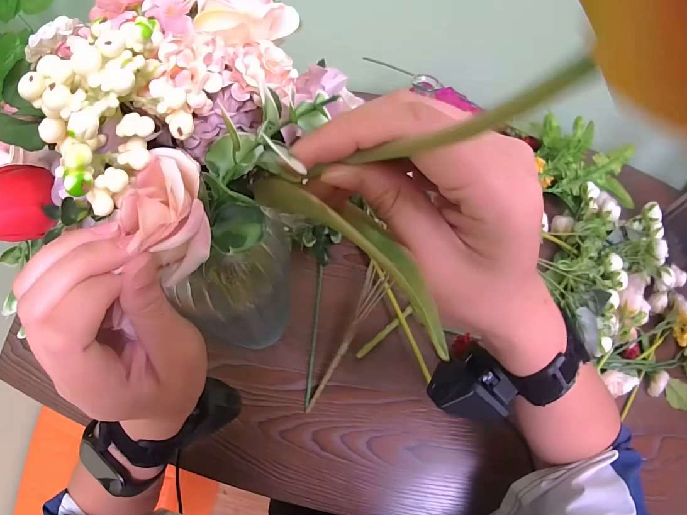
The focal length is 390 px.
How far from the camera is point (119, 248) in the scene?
0.120 metres

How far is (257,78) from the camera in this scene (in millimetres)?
151

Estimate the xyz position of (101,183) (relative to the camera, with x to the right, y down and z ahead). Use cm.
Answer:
(-8.6, -2.9, 11.8)

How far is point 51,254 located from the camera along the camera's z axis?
110 mm

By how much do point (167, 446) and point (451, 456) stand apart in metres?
0.277

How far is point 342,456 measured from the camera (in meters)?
0.340

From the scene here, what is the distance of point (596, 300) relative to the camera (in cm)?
34.3

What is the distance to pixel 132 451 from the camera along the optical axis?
0.193 m

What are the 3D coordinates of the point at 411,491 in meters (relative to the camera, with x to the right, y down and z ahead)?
(0.075, 0.225, 0.323)

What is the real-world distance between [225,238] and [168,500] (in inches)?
27.80

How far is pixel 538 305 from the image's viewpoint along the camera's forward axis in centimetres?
16.6

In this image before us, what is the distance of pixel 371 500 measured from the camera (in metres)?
0.318

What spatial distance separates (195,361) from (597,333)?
1.272 feet

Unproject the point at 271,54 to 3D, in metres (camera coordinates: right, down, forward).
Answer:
(-0.029, -0.094, 0.157)

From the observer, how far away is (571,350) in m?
0.186
